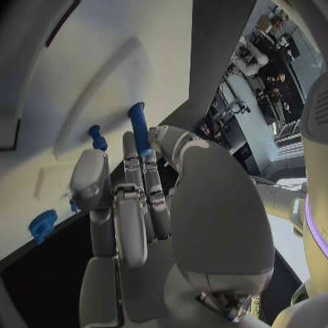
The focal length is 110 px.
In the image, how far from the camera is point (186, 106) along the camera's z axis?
0.253 metres

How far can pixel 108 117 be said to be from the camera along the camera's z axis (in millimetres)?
102

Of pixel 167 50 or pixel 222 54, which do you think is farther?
pixel 222 54

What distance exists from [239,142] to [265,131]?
1755mm

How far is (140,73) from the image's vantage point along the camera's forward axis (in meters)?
0.088

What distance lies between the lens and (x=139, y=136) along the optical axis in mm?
109

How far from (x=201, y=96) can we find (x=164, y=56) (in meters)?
0.204

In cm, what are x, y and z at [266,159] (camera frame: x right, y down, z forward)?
(269.2, -14.6, 217.2)

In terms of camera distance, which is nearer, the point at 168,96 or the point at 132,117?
the point at 132,117

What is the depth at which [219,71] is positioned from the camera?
190 mm

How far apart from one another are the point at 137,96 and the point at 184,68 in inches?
2.70

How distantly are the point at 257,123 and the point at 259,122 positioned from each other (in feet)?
0.243

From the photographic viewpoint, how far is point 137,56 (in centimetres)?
7.2

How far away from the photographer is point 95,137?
95mm

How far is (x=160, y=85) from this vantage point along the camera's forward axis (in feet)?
0.400

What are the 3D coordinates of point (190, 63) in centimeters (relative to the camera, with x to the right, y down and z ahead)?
(3.2, -10.7, 12.5)

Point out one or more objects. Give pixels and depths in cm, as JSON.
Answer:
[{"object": "blue peg", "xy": [137, 128], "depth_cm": 11.0}]

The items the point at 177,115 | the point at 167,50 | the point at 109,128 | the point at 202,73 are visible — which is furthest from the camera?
the point at 177,115
